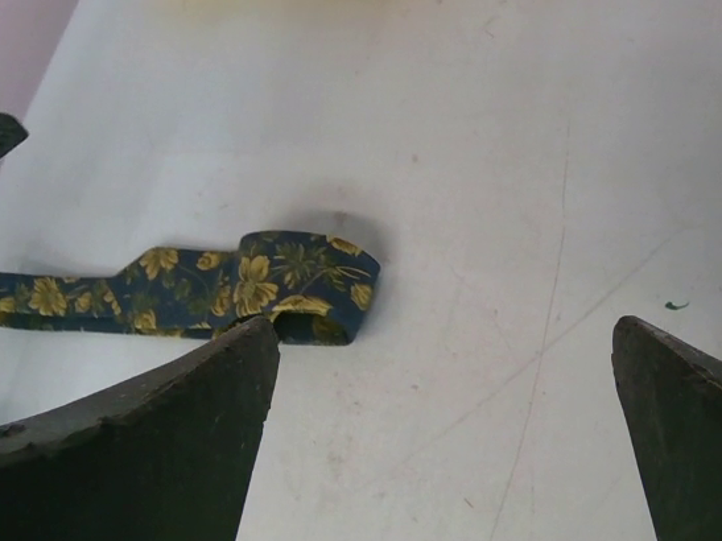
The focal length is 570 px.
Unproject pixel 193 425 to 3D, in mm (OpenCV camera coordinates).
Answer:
(-29, 28, 108)

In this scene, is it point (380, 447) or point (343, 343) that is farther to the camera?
point (343, 343)

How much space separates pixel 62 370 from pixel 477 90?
438 mm

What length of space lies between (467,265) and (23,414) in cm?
44.2

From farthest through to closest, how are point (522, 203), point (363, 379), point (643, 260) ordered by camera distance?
point (363, 379), point (522, 203), point (643, 260)

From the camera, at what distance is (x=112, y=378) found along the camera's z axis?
51.4 cm

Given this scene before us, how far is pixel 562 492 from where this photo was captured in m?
0.296

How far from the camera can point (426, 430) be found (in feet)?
1.140

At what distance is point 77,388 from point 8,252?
0.699 ft

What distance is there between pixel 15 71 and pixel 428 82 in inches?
23.52

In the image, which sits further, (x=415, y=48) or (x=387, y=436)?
(x=415, y=48)

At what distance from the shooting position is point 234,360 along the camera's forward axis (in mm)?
127

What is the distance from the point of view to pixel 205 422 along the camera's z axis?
112 millimetres

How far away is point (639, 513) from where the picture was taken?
0.895 feet

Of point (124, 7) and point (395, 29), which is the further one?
point (124, 7)

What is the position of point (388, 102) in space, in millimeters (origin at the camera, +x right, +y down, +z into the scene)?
(23, -130, 438)

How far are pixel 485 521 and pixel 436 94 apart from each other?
29.2cm

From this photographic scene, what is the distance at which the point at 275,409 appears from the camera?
0.414m

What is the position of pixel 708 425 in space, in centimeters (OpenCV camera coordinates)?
(5.8, 2.6, 8.7)

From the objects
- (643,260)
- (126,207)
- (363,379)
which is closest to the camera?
(643,260)

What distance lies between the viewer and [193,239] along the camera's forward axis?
0.510 m

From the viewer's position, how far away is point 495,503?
0.313 m

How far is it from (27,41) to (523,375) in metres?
0.762
